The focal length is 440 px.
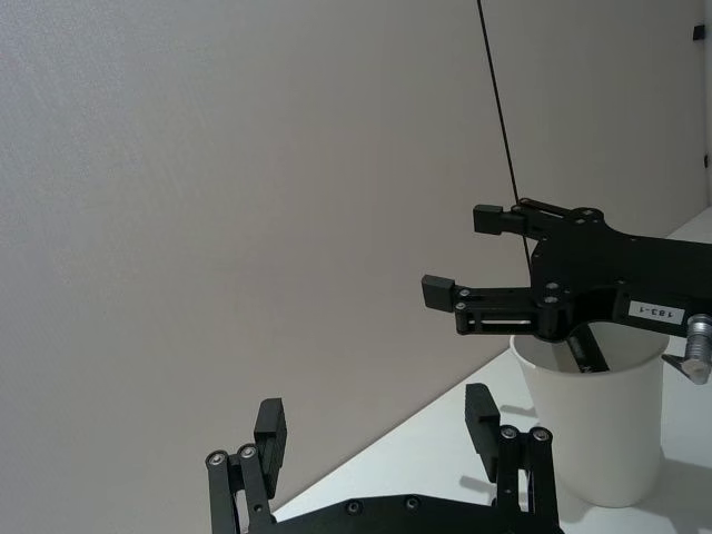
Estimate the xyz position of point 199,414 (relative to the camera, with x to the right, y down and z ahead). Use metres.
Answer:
(-0.117, 0.114, 0.322)

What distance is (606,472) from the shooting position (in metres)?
0.275

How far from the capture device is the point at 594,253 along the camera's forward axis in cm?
21.1

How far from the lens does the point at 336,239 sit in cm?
36.6

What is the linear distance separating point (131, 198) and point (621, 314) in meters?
0.288

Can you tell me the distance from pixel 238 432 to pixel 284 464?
5.3 cm

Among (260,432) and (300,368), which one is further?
(300,368)

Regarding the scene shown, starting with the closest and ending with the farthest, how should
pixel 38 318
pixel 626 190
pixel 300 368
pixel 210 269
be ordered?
1. pixel 38 318
2. pixel 210 269
3. pixel 300 368
4. pixel 626 190

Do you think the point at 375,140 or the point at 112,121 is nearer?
the point at 112,121

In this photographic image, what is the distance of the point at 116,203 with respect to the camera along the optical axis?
279mm

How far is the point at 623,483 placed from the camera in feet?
0.904

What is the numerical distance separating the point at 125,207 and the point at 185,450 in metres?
0.179

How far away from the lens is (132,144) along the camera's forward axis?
0.280 metres

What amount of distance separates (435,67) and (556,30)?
178mm

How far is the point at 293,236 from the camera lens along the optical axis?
1.132 feet

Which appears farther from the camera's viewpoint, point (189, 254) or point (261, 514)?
point (189, 254)

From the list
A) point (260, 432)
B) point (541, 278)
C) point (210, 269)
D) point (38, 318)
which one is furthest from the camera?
point (210, 269)

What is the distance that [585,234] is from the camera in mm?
223

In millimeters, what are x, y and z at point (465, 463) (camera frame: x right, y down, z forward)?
(89, 167, 359)

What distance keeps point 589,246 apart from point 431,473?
0.781ft

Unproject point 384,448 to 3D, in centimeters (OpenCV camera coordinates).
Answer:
(2.4, 17.3, 40.1)

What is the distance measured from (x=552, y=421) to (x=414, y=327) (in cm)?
16.4

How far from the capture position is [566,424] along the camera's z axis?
269mm
